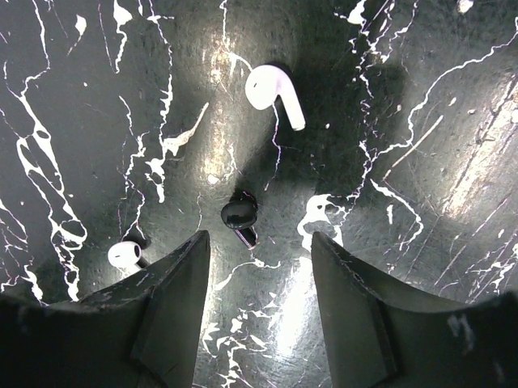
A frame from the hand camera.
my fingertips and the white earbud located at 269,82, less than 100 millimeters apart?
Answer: Yes.
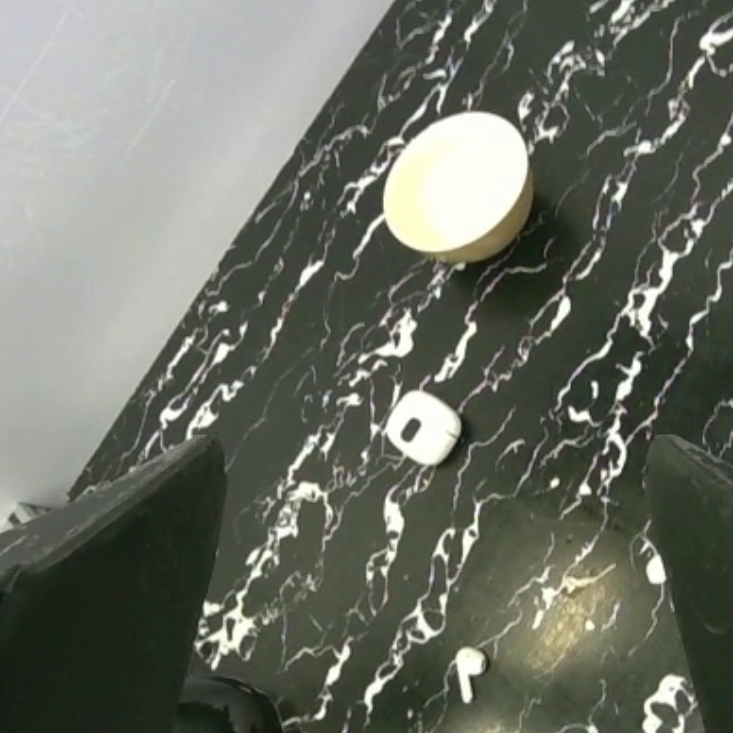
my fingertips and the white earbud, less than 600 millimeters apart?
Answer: Yes.
